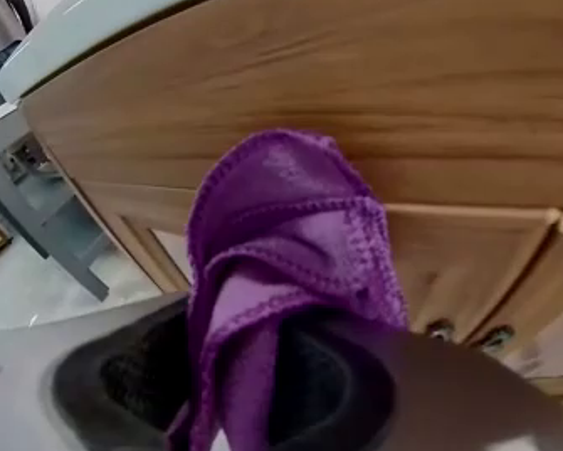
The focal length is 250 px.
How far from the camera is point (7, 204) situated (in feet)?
1.64

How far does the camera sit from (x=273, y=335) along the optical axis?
87mm

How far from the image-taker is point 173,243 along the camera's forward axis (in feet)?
0.70

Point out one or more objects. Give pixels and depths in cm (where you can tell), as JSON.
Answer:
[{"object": "sink cabinet", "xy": [481, 93]}, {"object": "cloth", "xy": [283, 244], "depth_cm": 9.6}]

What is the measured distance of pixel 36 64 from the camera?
0.287 ft

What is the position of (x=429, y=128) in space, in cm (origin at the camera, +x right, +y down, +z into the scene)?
(5.4, -3.2, 8.3)

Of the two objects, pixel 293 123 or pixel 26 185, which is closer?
pixel 293 123

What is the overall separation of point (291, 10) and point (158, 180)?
0.12m

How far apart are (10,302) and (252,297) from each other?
1688mm

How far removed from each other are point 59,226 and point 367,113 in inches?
54.70

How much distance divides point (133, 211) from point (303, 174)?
14.6 centimetres

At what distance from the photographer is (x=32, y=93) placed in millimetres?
106

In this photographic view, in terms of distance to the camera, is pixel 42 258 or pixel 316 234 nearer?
pixel 316 234

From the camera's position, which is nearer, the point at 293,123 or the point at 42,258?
the point at 293,123

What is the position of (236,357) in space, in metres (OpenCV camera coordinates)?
(-0.014, 0.046, 0.086)

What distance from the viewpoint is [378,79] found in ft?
0.25

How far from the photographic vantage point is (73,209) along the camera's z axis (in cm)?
102.1

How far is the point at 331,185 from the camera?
0.10m
